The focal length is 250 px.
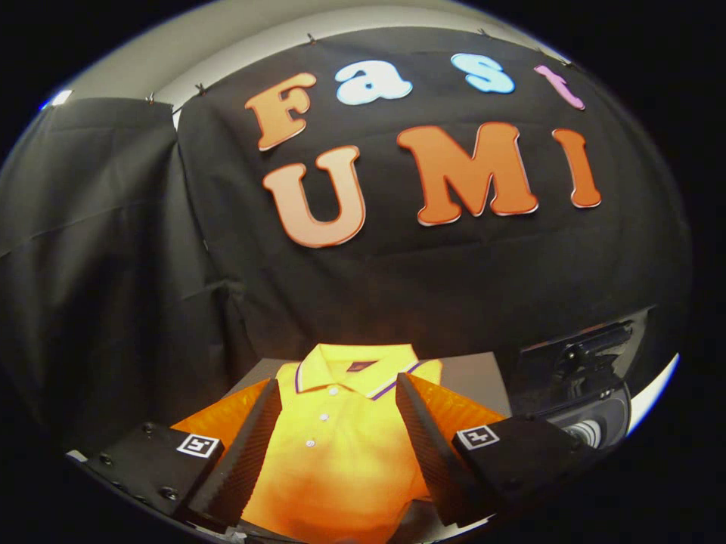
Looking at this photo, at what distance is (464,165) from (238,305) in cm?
95.6

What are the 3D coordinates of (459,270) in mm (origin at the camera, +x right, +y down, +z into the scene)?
(298, -6, 726)

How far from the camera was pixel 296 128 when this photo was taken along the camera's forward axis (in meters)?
0.686

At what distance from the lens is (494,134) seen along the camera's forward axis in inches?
21.81

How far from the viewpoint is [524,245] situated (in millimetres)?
647

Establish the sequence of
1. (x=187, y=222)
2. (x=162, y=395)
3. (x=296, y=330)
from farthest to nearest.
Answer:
1. (x=296, y=330)
2. (x=187, y=222)
3. (x=162, y=395)

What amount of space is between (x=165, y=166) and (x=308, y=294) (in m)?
0.790

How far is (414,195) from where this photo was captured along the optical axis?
0.683 m

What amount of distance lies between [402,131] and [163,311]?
960 mm

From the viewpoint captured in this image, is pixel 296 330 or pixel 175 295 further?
pixel 296 330

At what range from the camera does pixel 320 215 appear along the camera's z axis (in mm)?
773

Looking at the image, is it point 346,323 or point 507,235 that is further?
point 346,323

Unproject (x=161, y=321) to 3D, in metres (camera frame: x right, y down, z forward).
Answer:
(-0.606, 0.168, 0.554)

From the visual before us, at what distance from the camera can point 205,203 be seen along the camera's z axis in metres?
0.751

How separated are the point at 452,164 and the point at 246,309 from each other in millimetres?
922

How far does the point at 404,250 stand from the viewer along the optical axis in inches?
29.42

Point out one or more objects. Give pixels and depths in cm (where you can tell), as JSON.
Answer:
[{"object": "yellow polo shirt", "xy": [336, 446]}, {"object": "grey counter", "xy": [469, 377], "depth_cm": 28.9}]

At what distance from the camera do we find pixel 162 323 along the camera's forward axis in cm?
55.7
